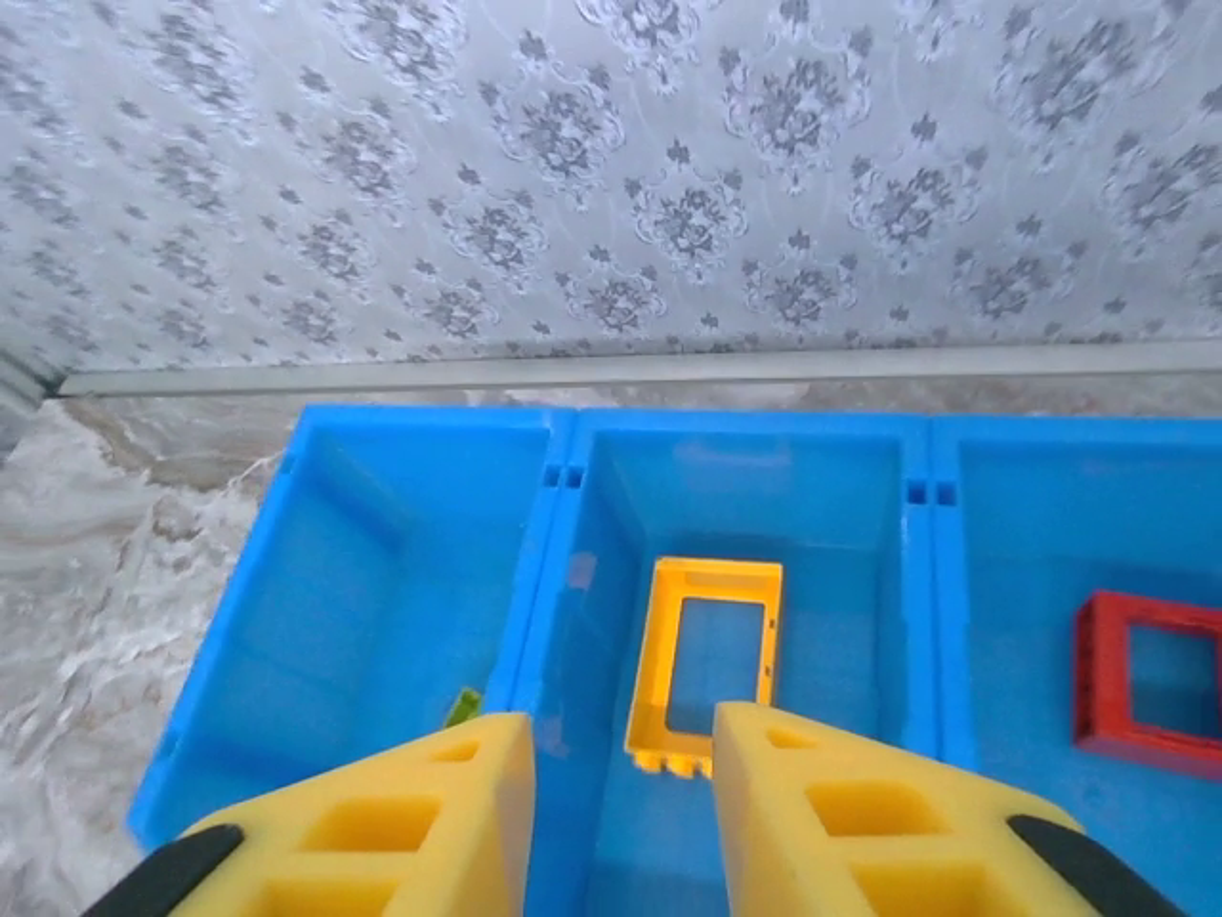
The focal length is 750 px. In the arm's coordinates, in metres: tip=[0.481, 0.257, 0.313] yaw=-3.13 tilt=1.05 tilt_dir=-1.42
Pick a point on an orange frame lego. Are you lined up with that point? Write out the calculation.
Orange frame lego: pixel (680, 577)
Where the gripper would land if it went straight down: (775, 891)
Offset right in the picture ≈ -0.028 m
Offset up in the picture ≈ 0.139 m
Picture right, in the arm's axes = (cos(yaw), sin(yaw)) = (cos(-3.13), sin(-3.13)) = (-1.000, -0.012)
Picture up, in the arm's axes = (-sin(yaw), cos(yaw)) = (0.012, -1.000)
Move = offset right · picture right + offset up · picture up = -0.028 · (-1.000, -0.012) + 0.139 · (0.012, -1.000) = (0.030, -0.139) m
Goal = tip + move = (0.481, 0.257) + (0.030, -0.139) = (0.511, 0.118) m
Distance to move = √(0.030² + (-0.139)²) = 0.142 m
Lined up (within 0.02 m)? 0.142 ≥ 0.02, so no
